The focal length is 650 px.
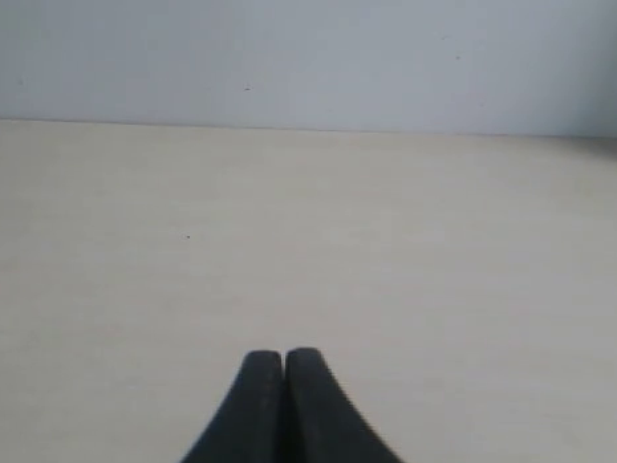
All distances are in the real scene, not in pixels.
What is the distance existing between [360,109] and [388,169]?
0.09 metres

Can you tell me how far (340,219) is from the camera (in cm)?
53.7

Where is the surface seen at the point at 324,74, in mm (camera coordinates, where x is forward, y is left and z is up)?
(656, -16, 157)

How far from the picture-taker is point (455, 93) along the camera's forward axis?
0.66 metres

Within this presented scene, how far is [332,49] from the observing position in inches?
25.24

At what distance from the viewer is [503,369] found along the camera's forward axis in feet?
1.30

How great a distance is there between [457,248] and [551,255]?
6.7 cm

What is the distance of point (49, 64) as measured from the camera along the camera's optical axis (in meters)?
0.67

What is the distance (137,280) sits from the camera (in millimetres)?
463

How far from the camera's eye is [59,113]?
0.70 meters

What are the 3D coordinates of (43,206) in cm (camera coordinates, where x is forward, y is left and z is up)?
(54.7, 22.6, 2.1)

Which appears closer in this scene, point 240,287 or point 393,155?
point 240,287

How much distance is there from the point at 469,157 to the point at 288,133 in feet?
0.60

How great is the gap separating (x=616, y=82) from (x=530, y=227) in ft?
0.69

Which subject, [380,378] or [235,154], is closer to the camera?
[380,378]

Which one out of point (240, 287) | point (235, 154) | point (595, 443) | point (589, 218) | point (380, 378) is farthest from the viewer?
point (235, 154)

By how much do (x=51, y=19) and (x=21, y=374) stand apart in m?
0.41

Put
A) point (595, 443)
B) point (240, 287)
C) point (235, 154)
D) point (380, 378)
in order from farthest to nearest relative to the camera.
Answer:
point (235, 154) → point (240, 287) → point (380, 378) → point (595, 443)

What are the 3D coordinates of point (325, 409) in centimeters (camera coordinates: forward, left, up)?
(9.4, -0.2, -2.5)

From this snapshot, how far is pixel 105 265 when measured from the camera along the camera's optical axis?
47.6 centimetres

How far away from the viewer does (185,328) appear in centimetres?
42.0

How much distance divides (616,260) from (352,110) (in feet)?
0.96

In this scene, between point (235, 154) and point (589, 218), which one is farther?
point (235, 154)
